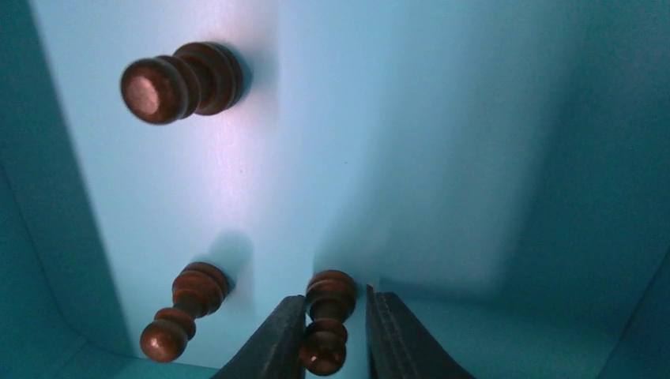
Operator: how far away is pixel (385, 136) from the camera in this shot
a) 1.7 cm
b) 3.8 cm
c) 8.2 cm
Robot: c
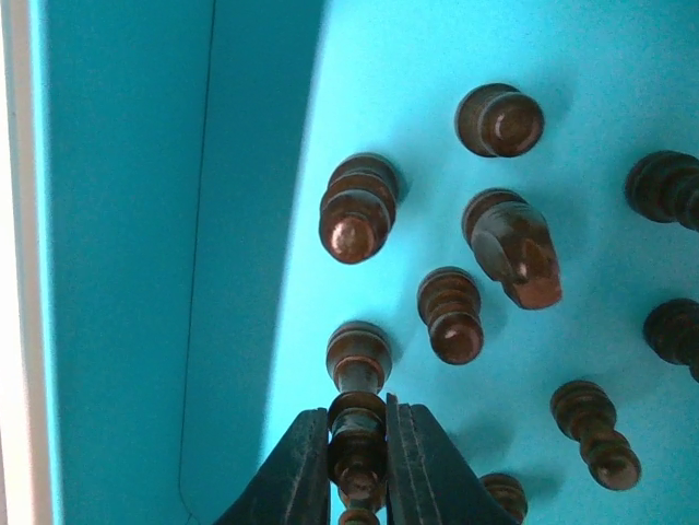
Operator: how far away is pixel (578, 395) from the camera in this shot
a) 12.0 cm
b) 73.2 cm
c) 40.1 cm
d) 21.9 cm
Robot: a
